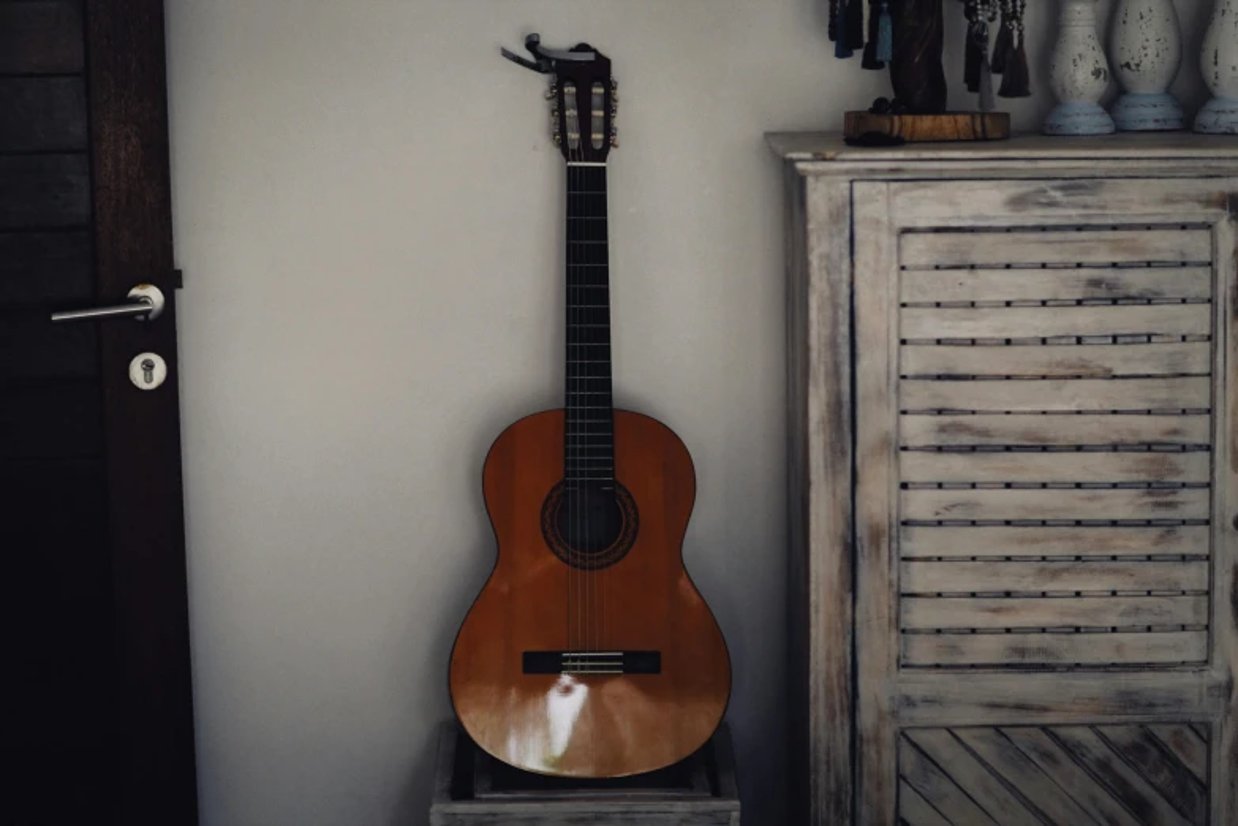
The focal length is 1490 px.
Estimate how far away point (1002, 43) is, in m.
2.559
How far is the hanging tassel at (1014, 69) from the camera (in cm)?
253.9
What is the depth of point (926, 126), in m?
2.479
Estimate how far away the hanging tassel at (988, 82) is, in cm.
260.9
